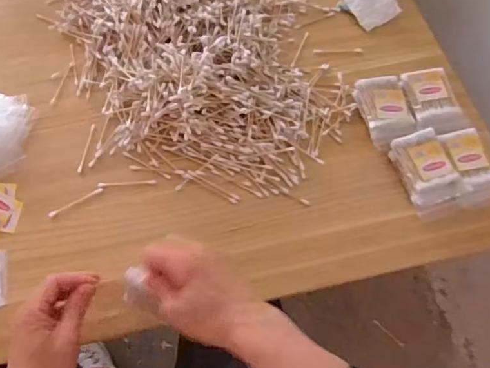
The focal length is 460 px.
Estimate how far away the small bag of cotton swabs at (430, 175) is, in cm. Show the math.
Endpoints: (409, 134), (445, 207)
True size ≈ 9.6 cm
Size in pixels = √((445 - 409)² + (207 - 134)²) = 81 px
Distance from the camera = focal length × true size / size in pixels = 460 × 9.6 / 81 = 54.5 cm
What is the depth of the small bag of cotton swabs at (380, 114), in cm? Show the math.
Endpoints: (360, 79), (386, 153)
True size ≈ 9.7 cm
Size in pixels = √((386 - 360)² + (153 - 79)²) = 78 px
Distance from the camera = focal length × true size / size in pixels = 460 × 9.7 / 78 = 57.2 cm
